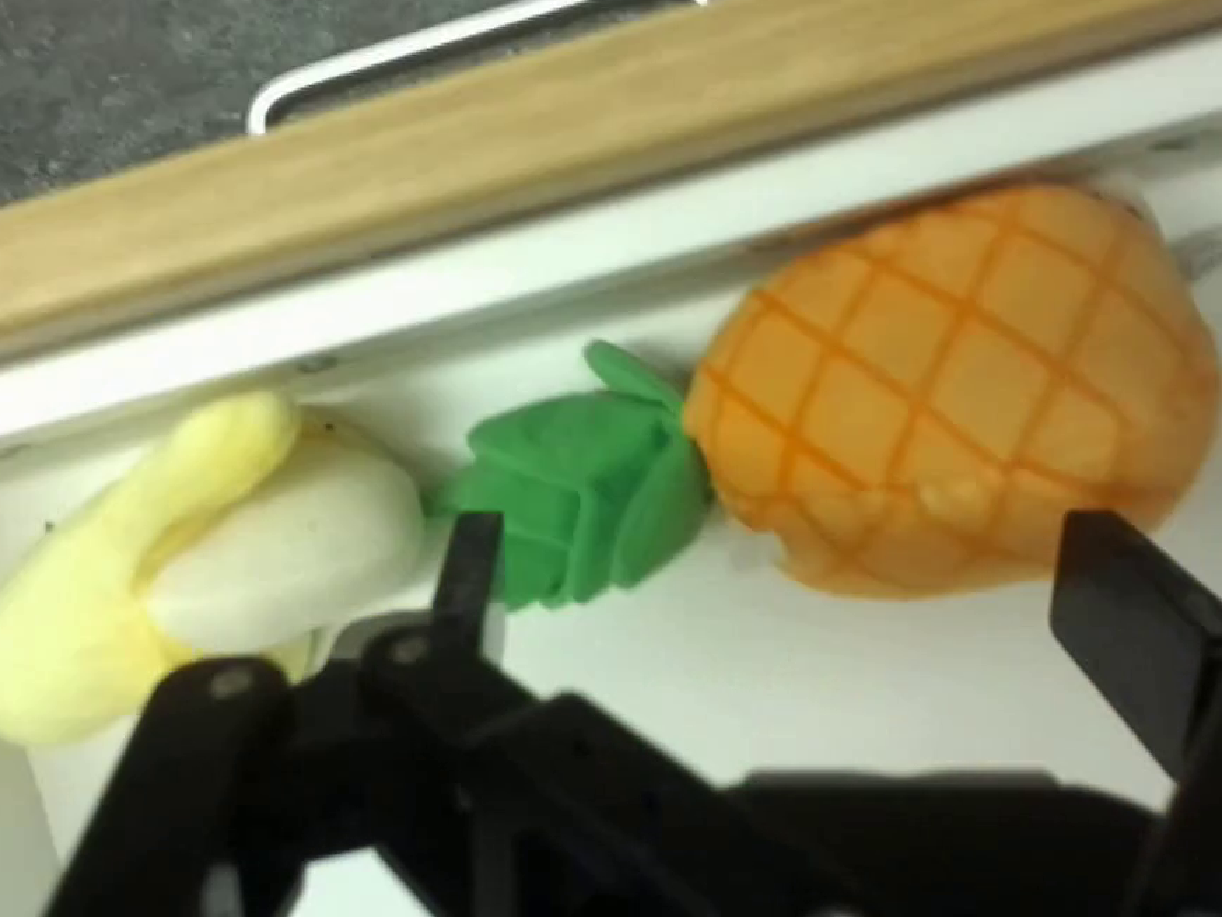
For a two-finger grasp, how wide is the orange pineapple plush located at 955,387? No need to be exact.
4 inches.

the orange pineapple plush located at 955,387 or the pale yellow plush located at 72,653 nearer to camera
The orange pineapple plush.

